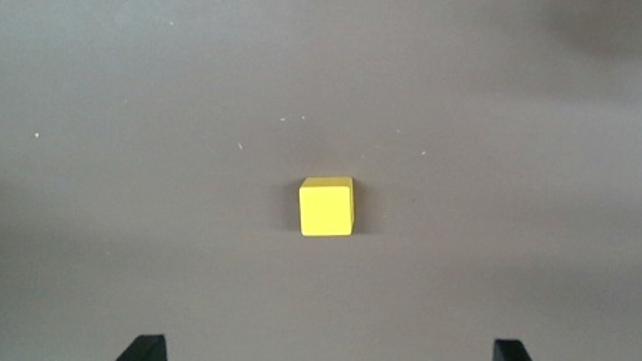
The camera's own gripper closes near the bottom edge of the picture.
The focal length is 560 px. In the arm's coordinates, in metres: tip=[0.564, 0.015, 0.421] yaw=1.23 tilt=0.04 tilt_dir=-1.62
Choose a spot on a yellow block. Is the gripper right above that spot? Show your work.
Yellow block: at (326, 198)
Where the gripper would land: (371, 156)
Offset right in the picture ≈ -0.043 m
Offset up in the picture ≈ -0.033 m
Picture right, in the arm's axes = (cos(yaw), sin(yaw)) = (cos(1.23), sin(1.23)) = (0.334, 0.942)
Picture up, in the arm's axes = (-sin(yaw), cos(yaw)) = (-0.942, 0.334)
Move = offset right * picture right + offset up * picture up = -0.043 * (0.334, 0.942) + (-0.033) * (-0.942, 0.334) = (0.017, -0.052) m
Goal = tip + move = (0.564, 0.015) + (0.017, -0.052) = (0.581, -0.037) m
Length of the move = sqrt(0.017^2 + (-0.052)^2) = 0.055 m
Lined up (within 0.02 m)? 0.055 >= 0.02, so no
